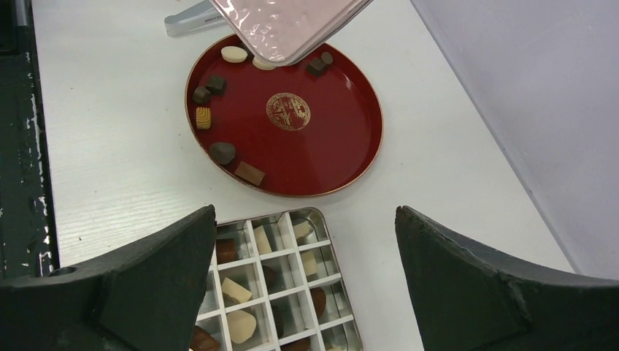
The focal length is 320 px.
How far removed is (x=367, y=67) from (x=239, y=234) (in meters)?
0.396

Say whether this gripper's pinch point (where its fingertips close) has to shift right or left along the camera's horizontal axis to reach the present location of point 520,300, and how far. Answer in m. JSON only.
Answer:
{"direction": "right", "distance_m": 0.043}

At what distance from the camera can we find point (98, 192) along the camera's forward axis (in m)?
0.377

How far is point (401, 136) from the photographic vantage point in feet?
1.774

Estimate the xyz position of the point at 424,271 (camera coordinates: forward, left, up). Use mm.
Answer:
(112, -41, -34)

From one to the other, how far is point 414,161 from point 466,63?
0.287 meters

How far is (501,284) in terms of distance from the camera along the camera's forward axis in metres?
0.067

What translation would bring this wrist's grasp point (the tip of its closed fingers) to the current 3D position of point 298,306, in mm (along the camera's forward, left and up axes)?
(198, 9, -127)

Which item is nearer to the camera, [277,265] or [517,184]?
[277,265]

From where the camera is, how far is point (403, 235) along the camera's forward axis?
0.446 feet

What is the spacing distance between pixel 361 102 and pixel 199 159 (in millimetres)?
285

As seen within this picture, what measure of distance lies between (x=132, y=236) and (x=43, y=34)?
1.067 feet

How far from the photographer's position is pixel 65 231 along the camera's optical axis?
1.153 ft

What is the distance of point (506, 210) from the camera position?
53.7 centimetres

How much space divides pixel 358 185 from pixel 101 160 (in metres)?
0.347

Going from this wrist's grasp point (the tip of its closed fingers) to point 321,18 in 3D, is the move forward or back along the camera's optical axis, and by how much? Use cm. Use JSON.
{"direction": "forward", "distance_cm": 3.6}

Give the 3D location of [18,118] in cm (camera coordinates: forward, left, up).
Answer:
(38.5, 35.6, 7.2)

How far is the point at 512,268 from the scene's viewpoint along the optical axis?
7.5cm

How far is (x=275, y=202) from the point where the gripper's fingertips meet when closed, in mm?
286

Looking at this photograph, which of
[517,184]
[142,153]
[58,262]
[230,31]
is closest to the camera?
[58,262]

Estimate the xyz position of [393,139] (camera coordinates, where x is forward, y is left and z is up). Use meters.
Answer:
(0.533, -0.144, 0.063)

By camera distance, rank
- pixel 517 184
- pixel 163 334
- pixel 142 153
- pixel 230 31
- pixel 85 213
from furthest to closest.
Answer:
pixel 517 184, pixel 230 31, pixel 142 153, pixel 85 213, pixel 163 334

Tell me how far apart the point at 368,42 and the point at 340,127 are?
22.3 cm

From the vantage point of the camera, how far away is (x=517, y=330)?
0.206ft

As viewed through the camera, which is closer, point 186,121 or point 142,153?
point 142,153

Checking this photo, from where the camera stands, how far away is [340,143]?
0.496 metres
